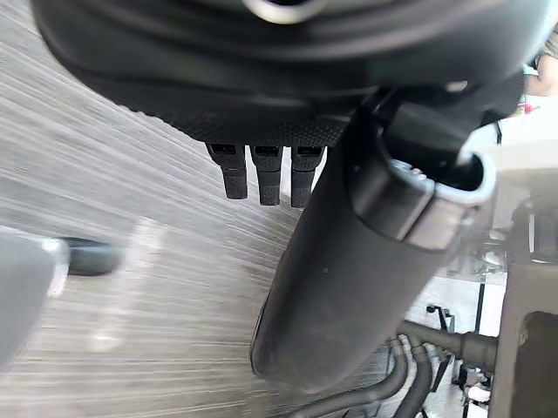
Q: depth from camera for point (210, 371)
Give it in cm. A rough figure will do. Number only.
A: 72
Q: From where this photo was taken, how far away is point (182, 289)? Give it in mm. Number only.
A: 657
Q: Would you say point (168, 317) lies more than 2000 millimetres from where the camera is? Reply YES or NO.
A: NO
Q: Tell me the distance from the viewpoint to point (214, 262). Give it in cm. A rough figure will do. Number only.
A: 71
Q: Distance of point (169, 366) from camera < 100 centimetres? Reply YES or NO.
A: YES
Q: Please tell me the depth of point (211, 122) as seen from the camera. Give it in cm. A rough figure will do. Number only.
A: 7
